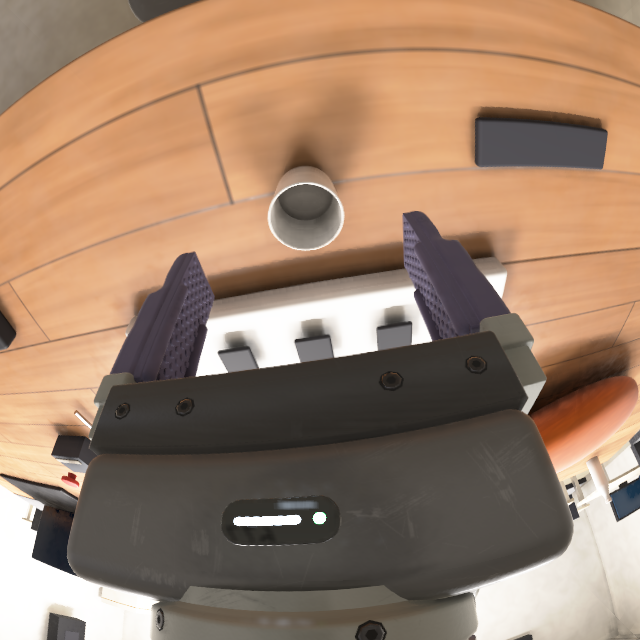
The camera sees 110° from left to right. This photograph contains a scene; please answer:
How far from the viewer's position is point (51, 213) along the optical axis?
10.93 inches

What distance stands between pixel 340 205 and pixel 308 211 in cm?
6.2

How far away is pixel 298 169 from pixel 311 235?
0.060 metres

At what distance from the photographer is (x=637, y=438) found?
6.164 feet

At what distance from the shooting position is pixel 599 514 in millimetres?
3721

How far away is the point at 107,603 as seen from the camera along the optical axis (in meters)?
3.463

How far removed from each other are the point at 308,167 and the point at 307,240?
6.7 centimetres

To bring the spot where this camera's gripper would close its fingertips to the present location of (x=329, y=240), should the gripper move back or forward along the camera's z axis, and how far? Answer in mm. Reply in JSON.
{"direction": "forward", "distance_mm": 117}

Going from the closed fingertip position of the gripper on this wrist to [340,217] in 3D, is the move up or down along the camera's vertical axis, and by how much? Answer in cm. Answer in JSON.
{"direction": "up", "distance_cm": 5.3}

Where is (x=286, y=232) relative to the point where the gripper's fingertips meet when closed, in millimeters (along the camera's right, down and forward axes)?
(-20, -46, 128)

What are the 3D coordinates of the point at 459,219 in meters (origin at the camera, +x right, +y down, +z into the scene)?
(0.148, -0.106, 0.320)

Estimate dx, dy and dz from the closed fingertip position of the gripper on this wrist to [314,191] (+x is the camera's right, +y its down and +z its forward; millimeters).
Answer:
(4, -88, 138)

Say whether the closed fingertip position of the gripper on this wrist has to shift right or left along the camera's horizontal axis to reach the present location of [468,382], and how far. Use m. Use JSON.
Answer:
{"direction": "right", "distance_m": 0.037}

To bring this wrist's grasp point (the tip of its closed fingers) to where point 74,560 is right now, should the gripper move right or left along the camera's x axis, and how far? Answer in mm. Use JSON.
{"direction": "left", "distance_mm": 38}

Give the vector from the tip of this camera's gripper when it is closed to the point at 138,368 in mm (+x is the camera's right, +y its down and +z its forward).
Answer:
(-47, 45, -59)

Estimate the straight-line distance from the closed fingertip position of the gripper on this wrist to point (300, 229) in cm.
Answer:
15.2

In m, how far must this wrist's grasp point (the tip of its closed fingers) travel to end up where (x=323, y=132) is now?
0.174

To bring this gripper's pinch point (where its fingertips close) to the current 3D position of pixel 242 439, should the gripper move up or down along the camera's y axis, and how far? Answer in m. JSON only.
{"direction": "down", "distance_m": 0.052}

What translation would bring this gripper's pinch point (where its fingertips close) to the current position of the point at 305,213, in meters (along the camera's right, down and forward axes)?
(-0.005, -0.071, 0.152)

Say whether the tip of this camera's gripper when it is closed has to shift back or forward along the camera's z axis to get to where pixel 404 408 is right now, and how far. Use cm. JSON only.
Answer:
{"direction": "back", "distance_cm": 9.3}
